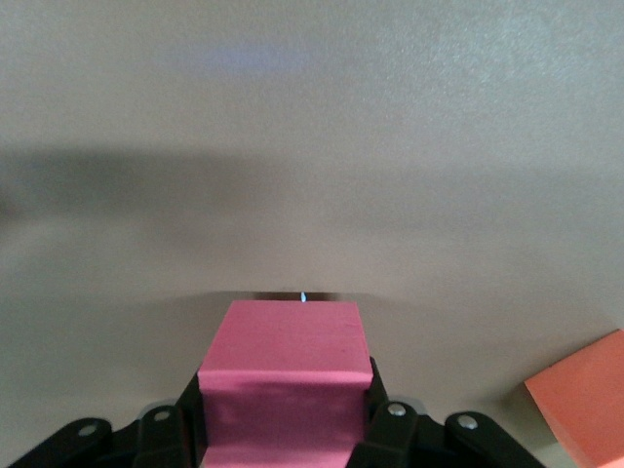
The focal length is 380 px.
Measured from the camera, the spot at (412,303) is 202mm away.
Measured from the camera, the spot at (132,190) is 177mm away.
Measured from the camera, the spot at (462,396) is 223mm away.
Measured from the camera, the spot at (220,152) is 173mm away.
